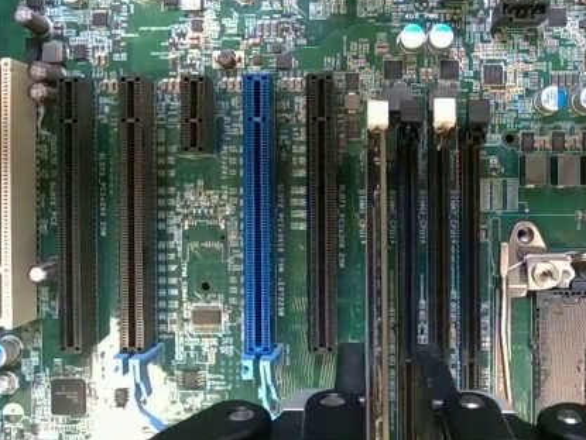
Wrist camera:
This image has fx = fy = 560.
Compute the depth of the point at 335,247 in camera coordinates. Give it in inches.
around 7.3in
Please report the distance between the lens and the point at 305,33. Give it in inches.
around 7.3in
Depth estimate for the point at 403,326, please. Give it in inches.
around 7.2in
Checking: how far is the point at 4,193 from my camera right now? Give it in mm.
around 184mm
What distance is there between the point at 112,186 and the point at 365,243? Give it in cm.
around 8.8cm
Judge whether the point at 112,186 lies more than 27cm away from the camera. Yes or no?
no
